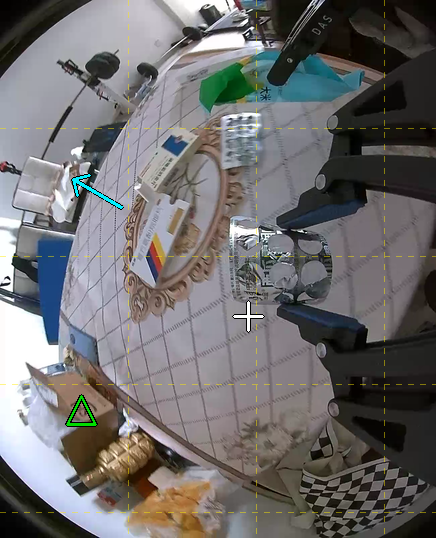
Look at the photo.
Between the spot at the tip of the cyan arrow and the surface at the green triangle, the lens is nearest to the surface at the green triangle.
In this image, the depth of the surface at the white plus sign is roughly 27.2 centimetres.
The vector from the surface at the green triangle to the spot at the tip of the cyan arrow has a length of 138.0 centimetres.
